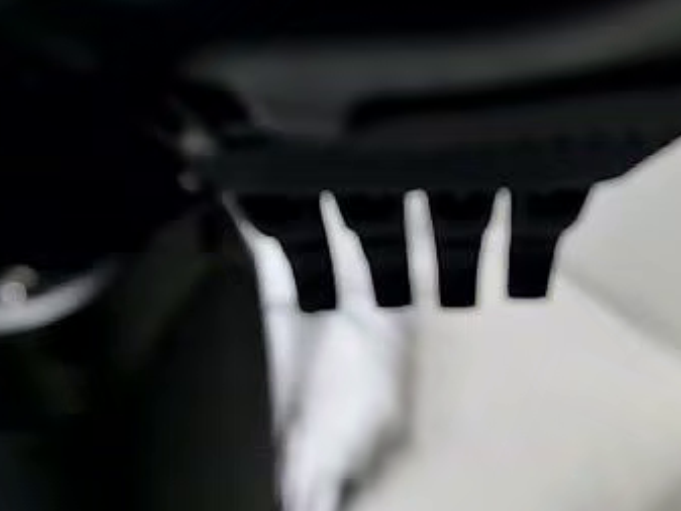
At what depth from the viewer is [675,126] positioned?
6.3 cm

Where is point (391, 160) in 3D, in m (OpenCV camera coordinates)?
(0.006, -0.011, 0.071)

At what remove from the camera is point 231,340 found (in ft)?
0.238

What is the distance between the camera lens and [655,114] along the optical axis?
0.061m

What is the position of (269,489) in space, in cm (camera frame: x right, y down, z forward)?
(-1.0, 3.4, 8.7)

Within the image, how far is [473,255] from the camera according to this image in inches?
4.64

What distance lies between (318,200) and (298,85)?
0.042 metres

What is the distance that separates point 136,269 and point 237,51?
0.021 metres

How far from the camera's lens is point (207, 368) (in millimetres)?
69

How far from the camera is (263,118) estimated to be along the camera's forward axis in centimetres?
6.3

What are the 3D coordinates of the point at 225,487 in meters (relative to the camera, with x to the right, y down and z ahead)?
(-0.014, 0.028, 0.074)

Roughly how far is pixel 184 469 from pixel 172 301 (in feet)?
0.062

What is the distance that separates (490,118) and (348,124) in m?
0.014

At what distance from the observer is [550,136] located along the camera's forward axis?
0.065m

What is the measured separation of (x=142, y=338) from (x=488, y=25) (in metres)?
0.042

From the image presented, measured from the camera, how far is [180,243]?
0.065 metres

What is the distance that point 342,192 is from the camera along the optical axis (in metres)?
0.080
